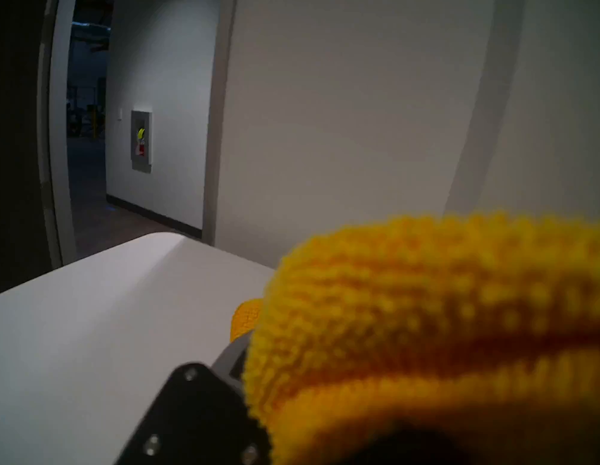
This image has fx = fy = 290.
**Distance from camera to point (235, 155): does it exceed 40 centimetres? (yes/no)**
yes

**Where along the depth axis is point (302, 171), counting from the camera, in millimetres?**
524 millimetres

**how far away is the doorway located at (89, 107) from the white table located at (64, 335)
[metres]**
4.372 metres

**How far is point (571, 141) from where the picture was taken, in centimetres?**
33.9 centimetres

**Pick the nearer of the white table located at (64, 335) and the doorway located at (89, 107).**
the white table

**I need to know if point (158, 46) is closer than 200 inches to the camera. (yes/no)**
yes

